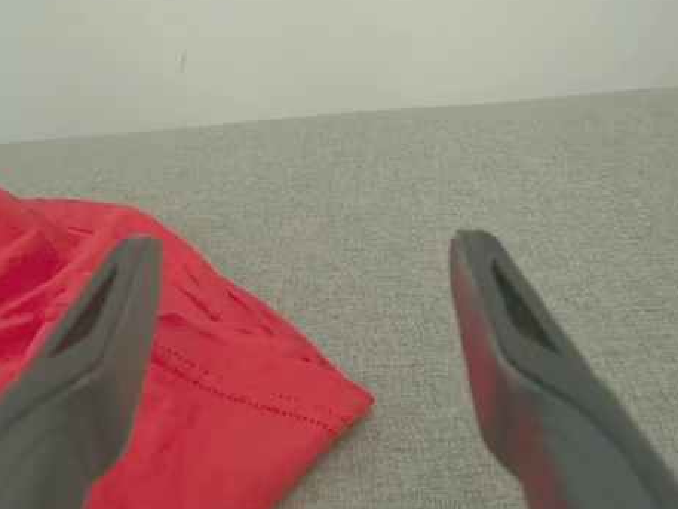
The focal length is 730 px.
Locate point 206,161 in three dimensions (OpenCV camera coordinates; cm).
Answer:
(-7.4, -5.3, 40.5)

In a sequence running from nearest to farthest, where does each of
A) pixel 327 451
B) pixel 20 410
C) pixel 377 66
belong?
pixel 20 410 → pixel 327 451 → pixel 377 66

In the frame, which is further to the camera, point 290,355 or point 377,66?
point 377,66

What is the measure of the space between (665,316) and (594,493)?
8.27 inches

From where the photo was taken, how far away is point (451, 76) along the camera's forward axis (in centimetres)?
60.4

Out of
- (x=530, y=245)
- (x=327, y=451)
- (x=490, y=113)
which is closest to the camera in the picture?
(x=327, y=451)

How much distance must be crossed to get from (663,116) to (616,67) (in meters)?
0.198

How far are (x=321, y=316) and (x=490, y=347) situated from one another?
0.604ft

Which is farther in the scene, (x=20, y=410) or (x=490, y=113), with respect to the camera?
(x=490, y=113)

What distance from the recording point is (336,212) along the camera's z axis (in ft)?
1.108

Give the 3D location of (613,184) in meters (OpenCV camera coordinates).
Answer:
(0.130, -0.033, 0.344)

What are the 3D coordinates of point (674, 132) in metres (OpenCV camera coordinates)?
(0.184, -0.067, 0.396)

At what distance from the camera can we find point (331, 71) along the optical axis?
1.982 feet

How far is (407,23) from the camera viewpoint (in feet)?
1.912

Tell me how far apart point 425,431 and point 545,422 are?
15.1 cm

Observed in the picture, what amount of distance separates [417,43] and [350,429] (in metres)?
0.431

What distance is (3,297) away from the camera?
269 millimetres

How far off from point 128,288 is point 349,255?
0.695ft

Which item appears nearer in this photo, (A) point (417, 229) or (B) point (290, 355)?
(B) point (290, 355)

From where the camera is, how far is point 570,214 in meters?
0.324

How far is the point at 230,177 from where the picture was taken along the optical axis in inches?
15.04

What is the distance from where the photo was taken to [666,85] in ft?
1.977

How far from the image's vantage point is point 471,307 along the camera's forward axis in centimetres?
10.2
